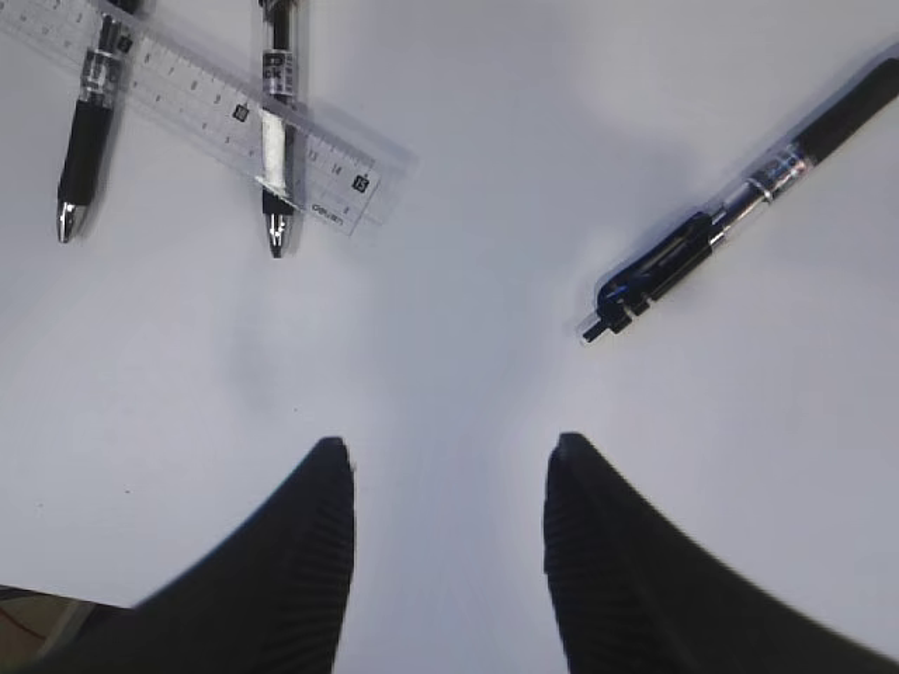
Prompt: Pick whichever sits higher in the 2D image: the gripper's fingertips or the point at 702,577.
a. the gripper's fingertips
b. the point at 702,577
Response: a.

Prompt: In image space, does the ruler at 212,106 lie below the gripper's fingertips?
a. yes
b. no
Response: b.

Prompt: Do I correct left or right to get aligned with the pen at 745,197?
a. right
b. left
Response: a.

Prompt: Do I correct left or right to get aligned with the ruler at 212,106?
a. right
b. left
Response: b.

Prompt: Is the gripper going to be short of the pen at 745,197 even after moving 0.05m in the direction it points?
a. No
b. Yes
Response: b.

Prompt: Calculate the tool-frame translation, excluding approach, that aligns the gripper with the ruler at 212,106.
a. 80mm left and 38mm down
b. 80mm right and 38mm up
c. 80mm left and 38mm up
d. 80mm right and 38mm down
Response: c.

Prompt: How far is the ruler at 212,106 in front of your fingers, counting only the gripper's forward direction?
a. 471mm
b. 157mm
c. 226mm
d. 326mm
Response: b.

